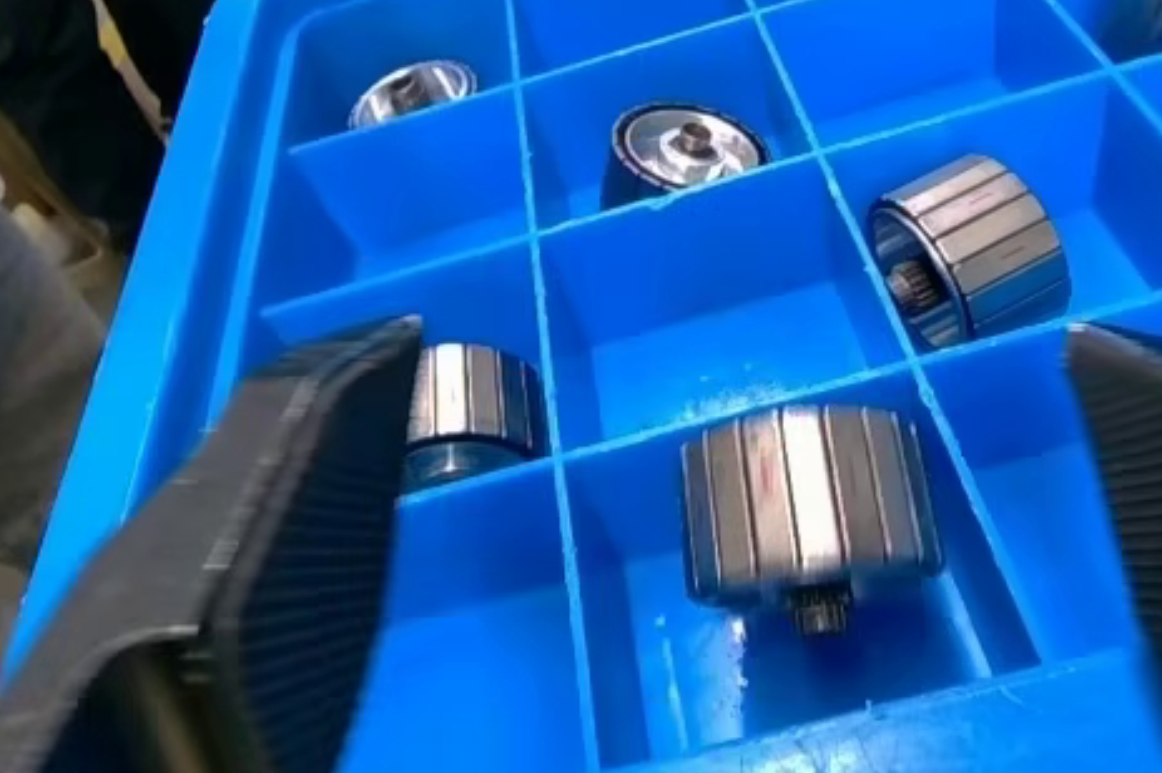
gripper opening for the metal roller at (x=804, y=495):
3.4 centimeters
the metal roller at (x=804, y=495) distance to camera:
13.4 centimeters
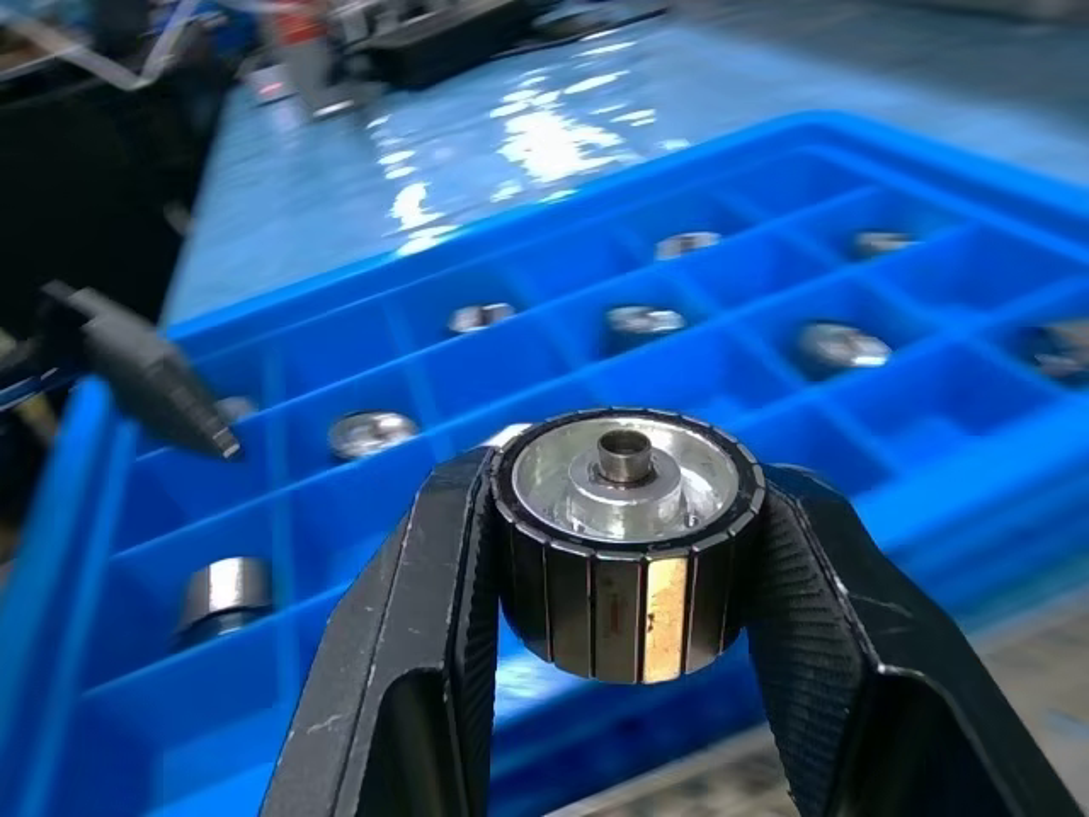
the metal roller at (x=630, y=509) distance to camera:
7.8 centimeters
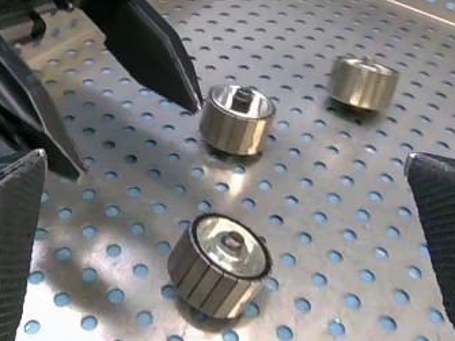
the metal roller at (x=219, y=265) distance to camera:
18.9 centimeters
